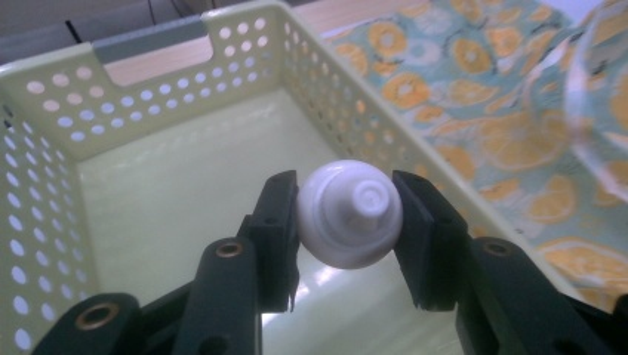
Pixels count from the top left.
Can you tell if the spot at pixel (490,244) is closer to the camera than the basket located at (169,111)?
Yes
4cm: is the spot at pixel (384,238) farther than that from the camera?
Yes
